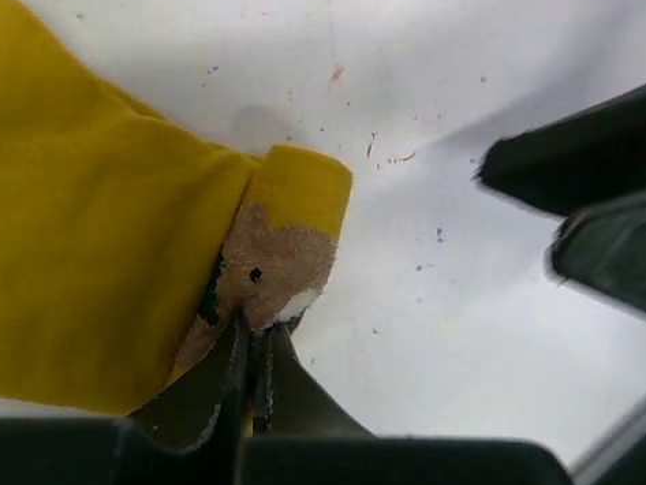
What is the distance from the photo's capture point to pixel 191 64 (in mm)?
145

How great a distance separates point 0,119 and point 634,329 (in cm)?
35.4

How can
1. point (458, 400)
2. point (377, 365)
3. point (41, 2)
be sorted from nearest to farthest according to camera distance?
1. point (41, 2)
2. point (377, 365)
3. point (458, 400)

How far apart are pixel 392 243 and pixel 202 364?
0.372 feet

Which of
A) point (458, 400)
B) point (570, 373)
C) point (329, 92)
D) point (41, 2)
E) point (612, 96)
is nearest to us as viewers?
point (41, 2)

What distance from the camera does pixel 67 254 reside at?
12.0 cm

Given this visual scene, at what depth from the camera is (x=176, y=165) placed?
132 millimetres

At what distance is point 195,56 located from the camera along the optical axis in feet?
0.479

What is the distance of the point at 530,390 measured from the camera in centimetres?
27.8

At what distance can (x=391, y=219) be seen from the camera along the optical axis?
200 millimetres

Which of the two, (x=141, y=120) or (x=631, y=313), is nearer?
(x=141, y=120)

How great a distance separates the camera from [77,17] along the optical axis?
127 millimetres

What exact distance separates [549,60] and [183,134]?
17.8 cm

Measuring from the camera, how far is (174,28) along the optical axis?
0.141 metres

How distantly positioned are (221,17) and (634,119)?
0.118 metres

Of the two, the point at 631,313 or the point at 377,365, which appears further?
the point at 631,313

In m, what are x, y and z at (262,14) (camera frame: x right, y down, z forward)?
(-0.018, -0.066, 0.156)

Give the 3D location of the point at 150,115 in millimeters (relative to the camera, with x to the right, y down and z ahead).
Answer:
(-46, -34, 140)

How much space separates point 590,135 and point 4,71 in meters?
0.151

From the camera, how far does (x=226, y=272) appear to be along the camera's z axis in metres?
0.138

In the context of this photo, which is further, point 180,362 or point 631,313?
point 631,313

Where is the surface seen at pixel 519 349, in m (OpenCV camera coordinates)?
(0.096, 0.052, 0.266)

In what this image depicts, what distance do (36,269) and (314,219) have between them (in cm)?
6.7
